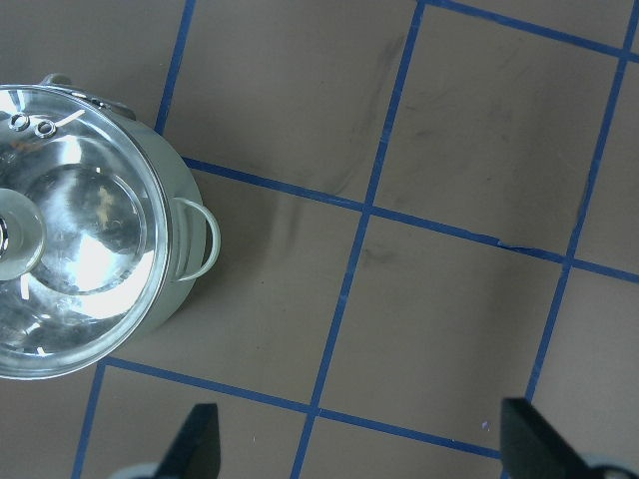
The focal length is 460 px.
What translation, sideways and vertical only, points the jaws at the pot at (105,220)?
Options: right: 21 centimetres, up: 5 centimetres | right: 21 centimetres, down: 5 centimetres | left: 21 centimetres, down: 5 centimetres | left: 21 centimetres, up: 5 centimetres
Answer:
left: 21 centimetres, up: 5 centimetres
How far does the arm still need to advance before the fingertips are even with the pot at (105,220)?
Options: 15 centimetres | 26 centimetres
Answer:
26 centimetres
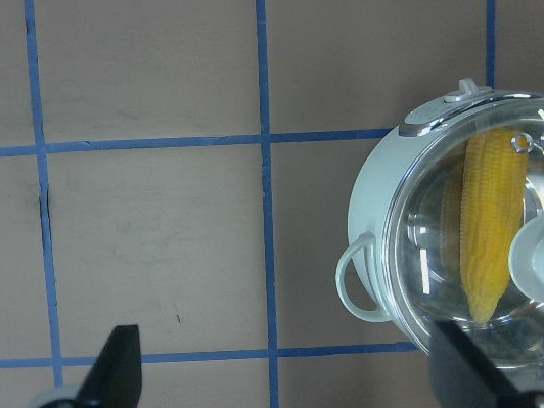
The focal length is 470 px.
What translation, sideways and vertical only, points the jaws at the corn at (494,168)?
Options: left: 21 centimetres, up: 3 centimetres | right: 21 centimetres, down: 3 centimetres | left: 21 centimetres, down: 3 centimetres | right: 21 centimetres, up: 3 centimetres
Answer:
right: 21 centimetres, up: 3 centimetres
How far does the arm still need to advance before the fingertips are even with the corn at (494,168)?
Options: 26 centimetres | 74 centimetres | 44 centimetres | 15 centimetres
Answer:
26 centimetres
